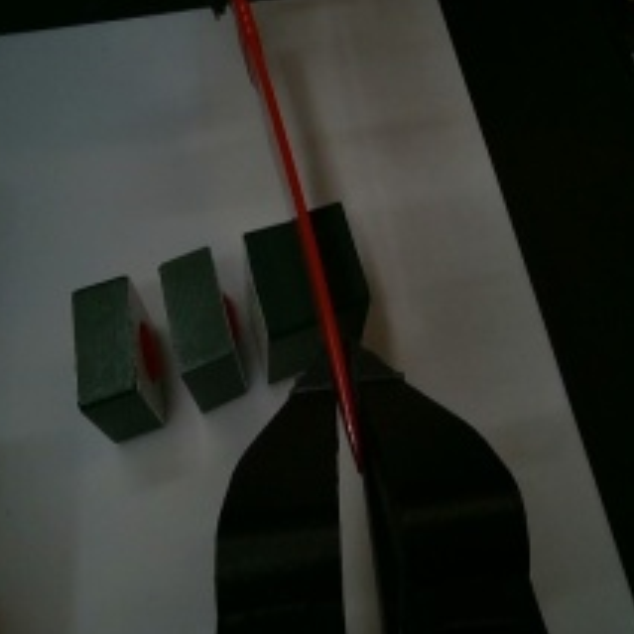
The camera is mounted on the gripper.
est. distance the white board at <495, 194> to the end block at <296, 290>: 0.112 meters
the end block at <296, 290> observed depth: 0.158 meters
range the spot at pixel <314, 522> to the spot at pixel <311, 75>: 0.202 meters
